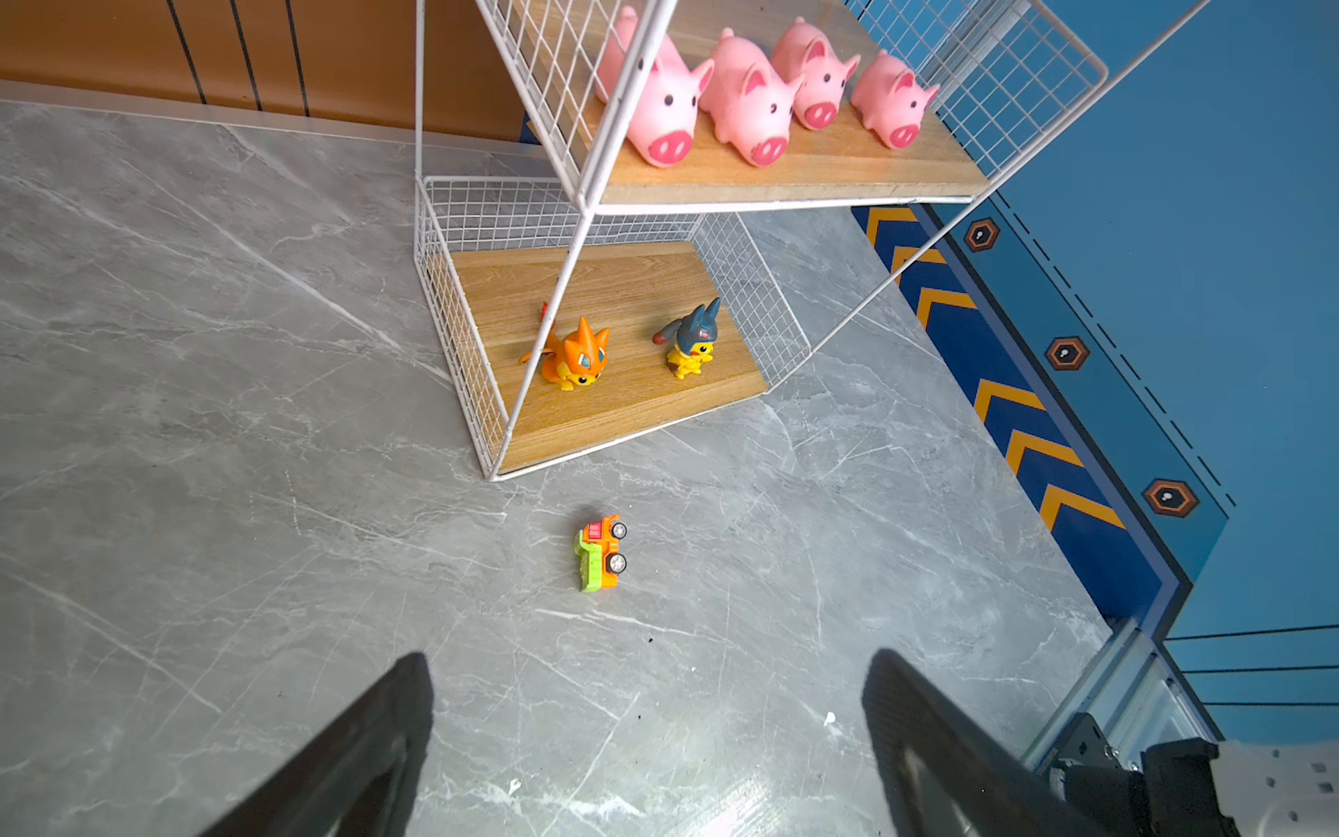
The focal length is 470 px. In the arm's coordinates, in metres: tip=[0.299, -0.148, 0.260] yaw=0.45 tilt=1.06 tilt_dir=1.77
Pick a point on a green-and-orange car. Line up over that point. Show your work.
Green-and-orange car: at (602, 559)
Going straight down, the gripper lands at: (484, 705)
Gap right in the image ≈ 0.062 m
Gap up in the image ≈ 0.082 m
Image right, in the arm's axes = (cos(yaw), sin(yaw)) = (cos(0.45), sin(0.45)) = (0.900, 0.435)
Image up, in the arm's axes = (-sin(yaw), cos(yaw)) = (-0.435, 0.900)
Move = gap right × image right + gap up × image up = 0.062 × (0.900, 0.435) + 0.082 × (-0.435, 0.900) = (0.020, 0.101) m
Goal = tip + move = (0.299, -0.148) + (0.020, 0.101) = (0.319, -0.047) m
Distance to move = √(0.020² + 0.101²) = 0.103 m
Lined up already (within 0.02 m)? 0.103 ≥ 0.02, so no
